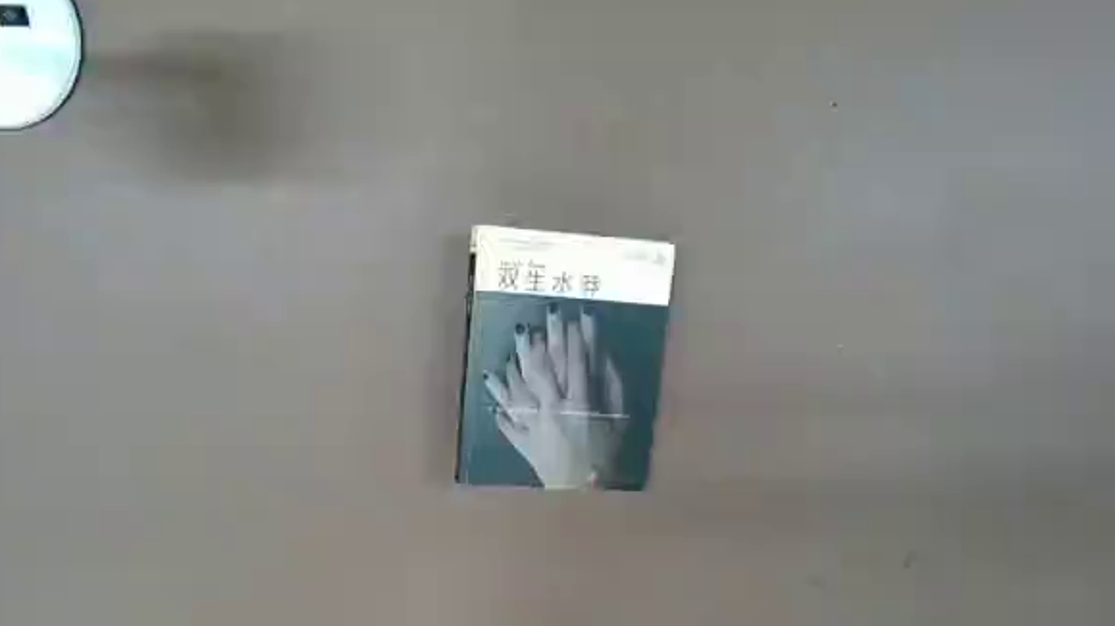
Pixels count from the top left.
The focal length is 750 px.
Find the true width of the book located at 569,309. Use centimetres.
16.3
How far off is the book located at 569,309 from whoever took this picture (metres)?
0.607
